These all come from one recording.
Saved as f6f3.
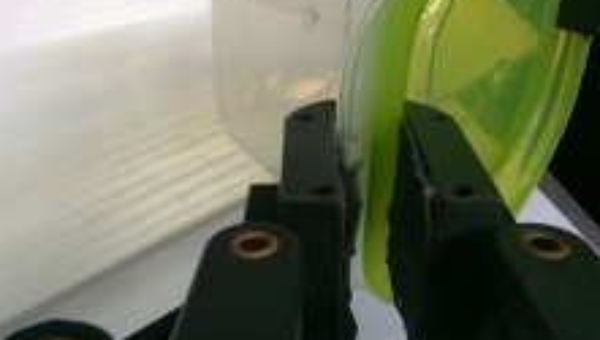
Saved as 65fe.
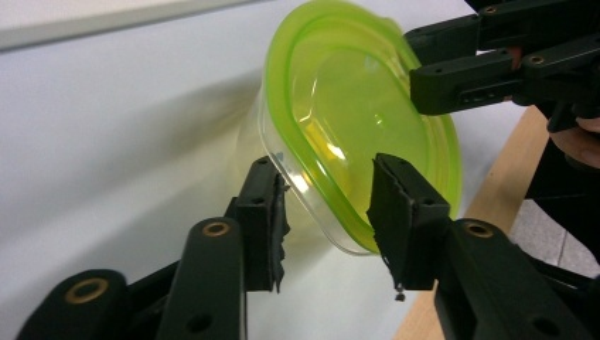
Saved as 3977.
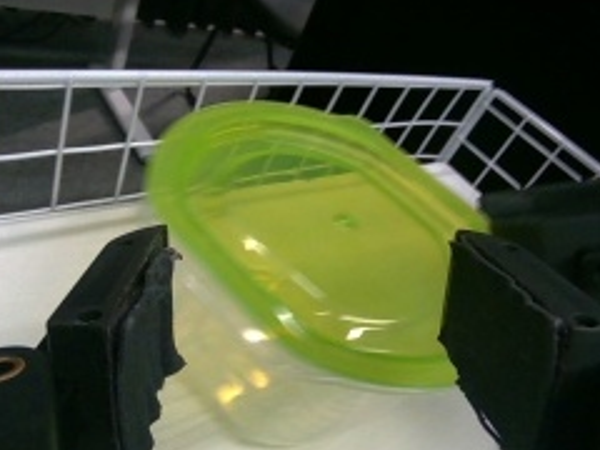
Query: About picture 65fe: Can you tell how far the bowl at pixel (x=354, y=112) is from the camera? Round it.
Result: 15 cm
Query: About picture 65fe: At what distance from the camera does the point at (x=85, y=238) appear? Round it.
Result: 12 cm
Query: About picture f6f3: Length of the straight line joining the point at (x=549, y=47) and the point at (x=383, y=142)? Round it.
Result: 9 cm
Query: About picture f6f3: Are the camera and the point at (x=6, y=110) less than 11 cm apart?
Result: No
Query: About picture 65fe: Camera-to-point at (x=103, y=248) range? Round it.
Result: 12 cm
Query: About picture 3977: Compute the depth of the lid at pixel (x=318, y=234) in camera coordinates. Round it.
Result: 16 cm
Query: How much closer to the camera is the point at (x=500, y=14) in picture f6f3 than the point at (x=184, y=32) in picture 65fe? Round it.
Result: 3 cm
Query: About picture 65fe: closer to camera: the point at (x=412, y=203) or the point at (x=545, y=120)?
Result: The point at (x=412, y=203)
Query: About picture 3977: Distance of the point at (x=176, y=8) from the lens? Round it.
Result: 215 cm
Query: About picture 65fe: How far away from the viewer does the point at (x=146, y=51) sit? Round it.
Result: 17 cm
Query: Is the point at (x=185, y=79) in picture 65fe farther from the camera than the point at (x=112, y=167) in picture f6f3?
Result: No
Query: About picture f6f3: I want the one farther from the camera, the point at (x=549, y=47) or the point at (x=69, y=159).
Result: The point at (x=69, y=159)
